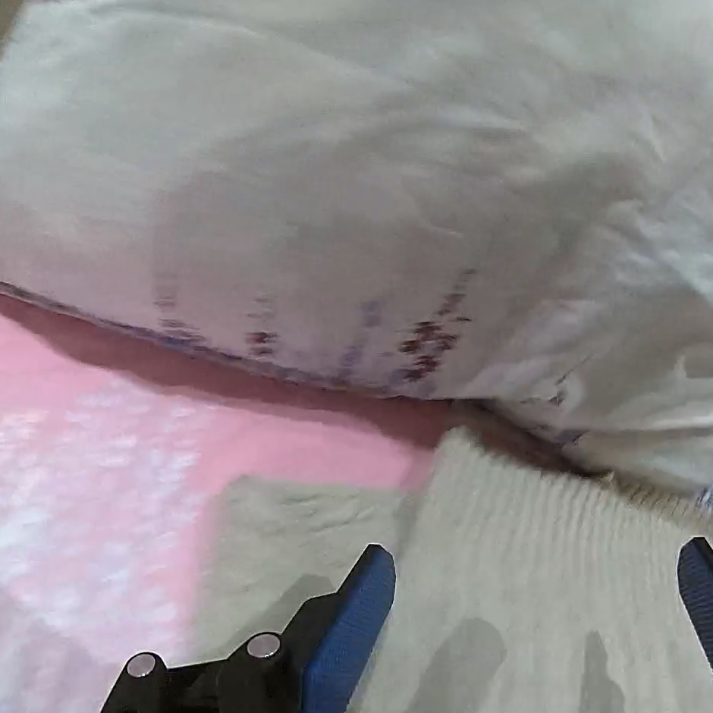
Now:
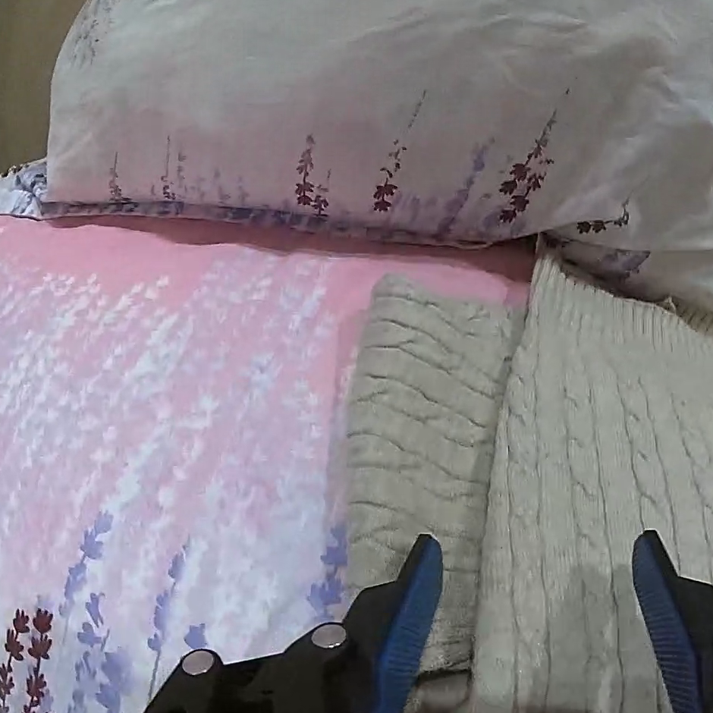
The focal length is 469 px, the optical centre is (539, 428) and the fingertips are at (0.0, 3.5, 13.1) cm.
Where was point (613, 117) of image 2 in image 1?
[556, 270]
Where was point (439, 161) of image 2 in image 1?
[322, 312]
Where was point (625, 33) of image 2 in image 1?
[588, 148]
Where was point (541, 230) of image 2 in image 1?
[454, 397]
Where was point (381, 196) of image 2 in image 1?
[259, 342]
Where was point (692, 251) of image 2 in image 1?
[644, 431]
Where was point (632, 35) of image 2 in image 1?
[598, 151]
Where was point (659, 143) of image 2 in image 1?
[616, 311]
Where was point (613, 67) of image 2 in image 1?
[563, 200]
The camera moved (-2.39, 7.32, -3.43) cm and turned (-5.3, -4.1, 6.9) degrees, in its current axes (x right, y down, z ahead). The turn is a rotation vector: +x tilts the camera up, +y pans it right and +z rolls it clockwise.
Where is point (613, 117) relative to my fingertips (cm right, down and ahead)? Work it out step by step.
Match in image 1: (556, 270)
Lens distortion: too large to triangulate
Depth by eye ≈ 17.2 cm
Right of the camera ≈ 3.3 cm
Down from the camera ≈ -13.7 cm
Offset = (right, down, depth) − fingertips = (3.3, -13.7, 17.2) − (0.0, 3.5, 13.1) = (3.3, -17.2, 4.1) cm
Between the fingers? no
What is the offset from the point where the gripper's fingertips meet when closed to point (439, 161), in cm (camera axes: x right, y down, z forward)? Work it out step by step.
Match in image 1: (322, 312)
Lens distortion: too large to triangulate
Depth by eye ≈ 17.8 cm
Right of the camera ≈ -4.4 cm
Down from the camera ≈ -11.7 cm
Offset = (right, down, depth) − fingertips = (-4.4, -11.7, 17.8) − (0.0, 3.5, 13.1) = (-4.4, -15.2, 4.7) cm
Between the fingers? no
